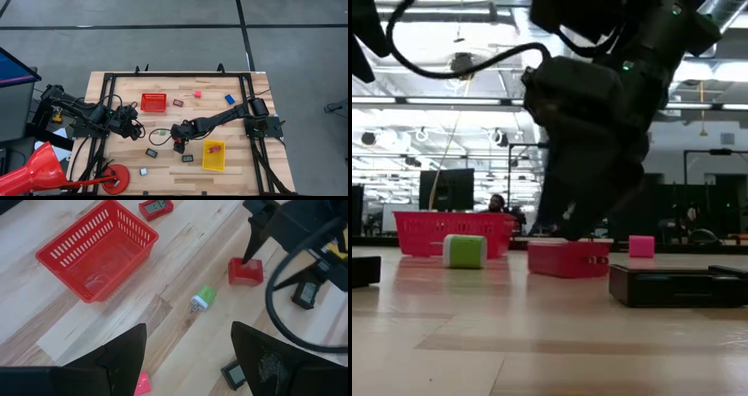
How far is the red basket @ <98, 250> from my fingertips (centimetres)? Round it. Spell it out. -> twenty-nine centimetres
